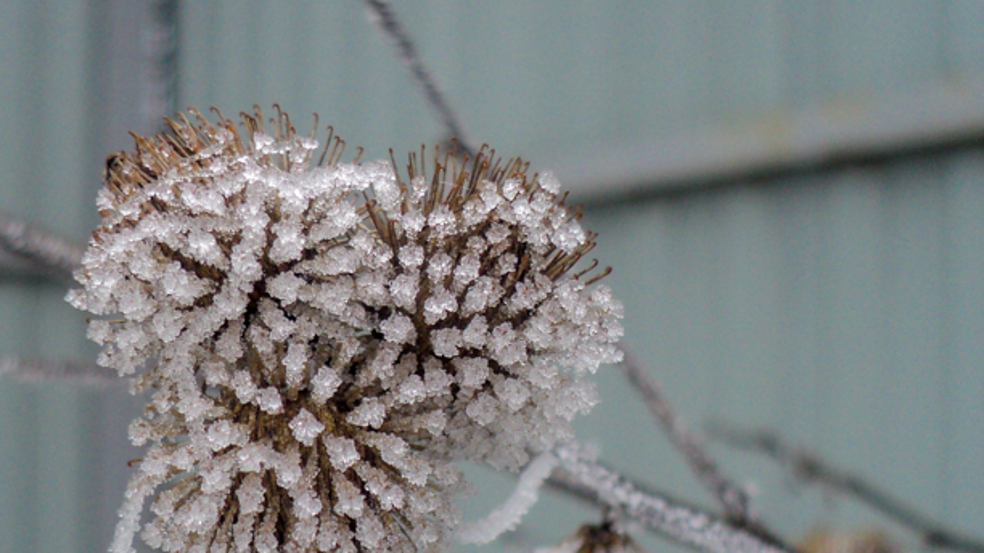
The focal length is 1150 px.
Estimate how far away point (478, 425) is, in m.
0.12
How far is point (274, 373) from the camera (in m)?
0.12
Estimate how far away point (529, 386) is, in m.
0.12
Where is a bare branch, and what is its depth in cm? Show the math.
Position in the image: (690, 444)
Opposite edges: (618, 344), (762, 536)
Span in pixels = √((762 − 618)² + (536 − 344)²) = 240 px
True span ≈ 3.8 cm
Distance = focal length × true span / span in pixels = 1150 × 3.8 / 240 = 18.2 cm
